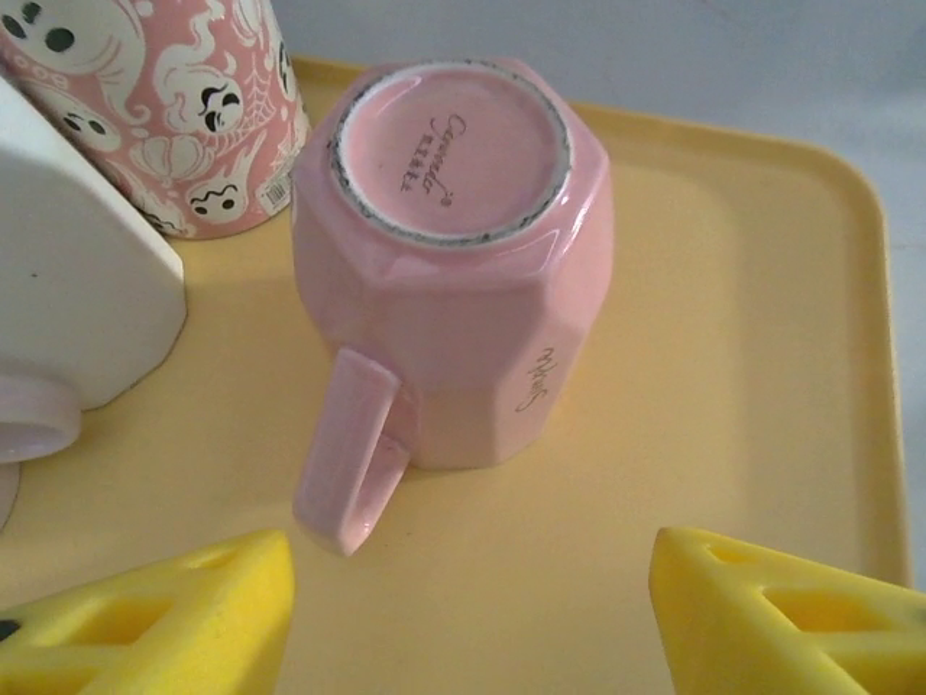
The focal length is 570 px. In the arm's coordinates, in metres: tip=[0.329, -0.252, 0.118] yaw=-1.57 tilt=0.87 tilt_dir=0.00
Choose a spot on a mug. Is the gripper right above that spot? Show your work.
Mug: at (449, 261)
Where the gripper would land: (473, 579)
Offset right in the image ~ -0.003 m
Offset up in the image ~ 0.050 m
Image right, in the arm's axes = (cos(yaw), sin(yaw)) = (cos(-1.57), sin(-1.57)) = (0.001, -1.000)
Image up, in the arm's axes = (-sin(yaw), cos(yaw)) = (1.000, 0.001)
Move = offset right * image right + offset up * image up = -0.003 * (0.001, -1.000) + 0.050 * (1.000, 0.001) = (0.050, 0.003) m
New position = tip + move = (0.329, -0.252) + (0.050, 0.003) = (0.379, -0.249) m
Length of the move = sqrt(0.050**2 + 0.003**2) = 0.050 m
Lined up (within 0.02 m)? 0.050 >= 0.02, so no
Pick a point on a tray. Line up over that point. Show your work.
Tray: at (724, 361)
Where the gripper would land: (473, 579)
Offset right in the image ~ 0.095 m
Offset up in the image ~ 0.075 m
Image right, in the arm's axes = (cos(yaw), sin(yaw)) = (cos(-1.57), sin(-1.57)) = (0.001, -1.000)
Image up, in the arm's axes = (-sin(yaw), cos(yaw)) = (1.000, 0.001)
Move = offset right * image right + offset up * image up = 0.095 * (0.001, -1.000) + 0.075 * (1.000, 0.001) = (0.075, -0.095) m
New position = tip + move = (0.329, -0.252) + (0.075, -0.095) = (0.404, -0.347) m
Length of the move = sqrt(0.075**2 + (-0.095)**2) = 0.121 m
Lined up to begin with (within 0.02 m)? 0.121 >= 0.02, so no
